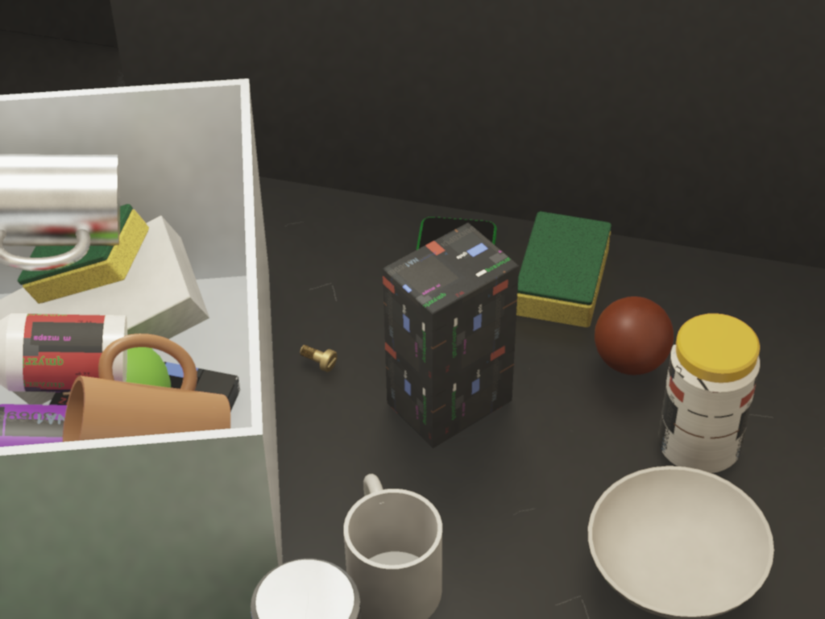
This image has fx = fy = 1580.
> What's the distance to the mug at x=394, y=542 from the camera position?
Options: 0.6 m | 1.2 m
1.2 m
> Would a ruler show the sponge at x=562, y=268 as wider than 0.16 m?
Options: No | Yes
No
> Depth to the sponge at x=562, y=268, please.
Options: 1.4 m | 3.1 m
1.4 m
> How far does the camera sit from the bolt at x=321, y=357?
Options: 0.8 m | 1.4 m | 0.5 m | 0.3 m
1.4 m
